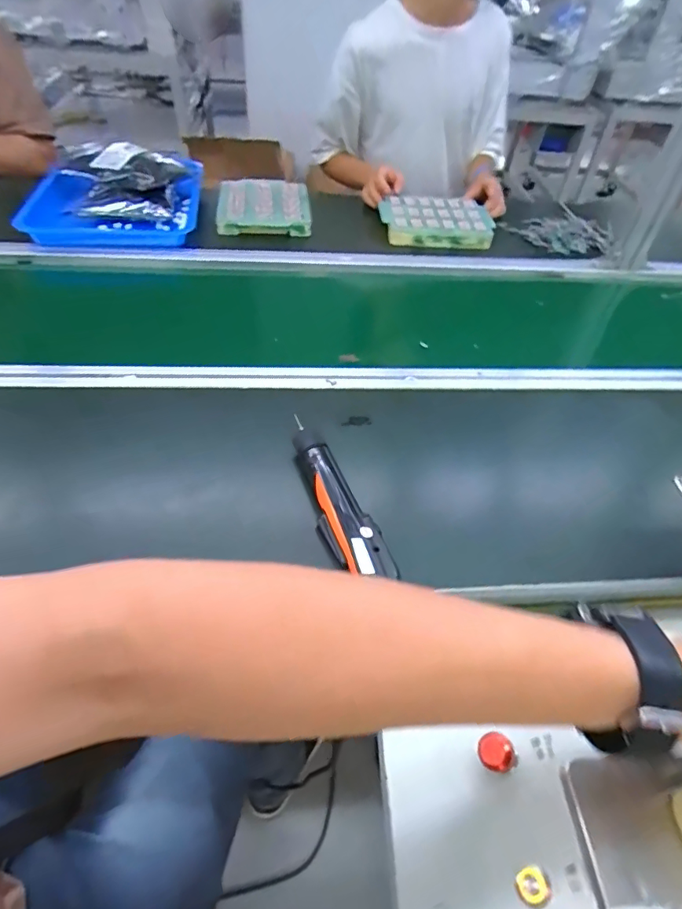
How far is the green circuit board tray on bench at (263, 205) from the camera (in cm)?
102.7
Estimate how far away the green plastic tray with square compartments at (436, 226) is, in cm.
102.2
